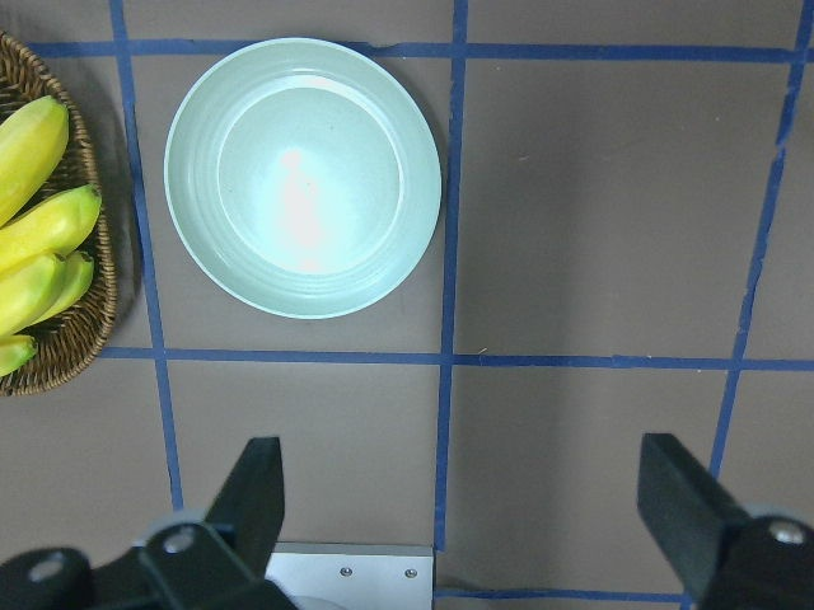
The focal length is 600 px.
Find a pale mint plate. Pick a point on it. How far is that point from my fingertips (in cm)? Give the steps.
Where the fingertips would meet: pixel (459, 447), depth ~ 15.9 cm
Pale mint plate: pixel (303, 172), depth ~ 44.0 cm
Forward = object depth - fingertip depth = 44.0 - 15.9 = 28.1 cm
Right of the fingertips ~ -9.5 cm
Down from the fingertips ~ -13.6 cm
Straight-line distance = sqrt(forward**2 + right**2 + down**2) = sqrt(28.1**2 + (-9.5)**2 + (-13.6)**2) = 32.6 cm
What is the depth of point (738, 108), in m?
0.427
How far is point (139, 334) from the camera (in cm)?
49.1
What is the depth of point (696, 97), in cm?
42.4
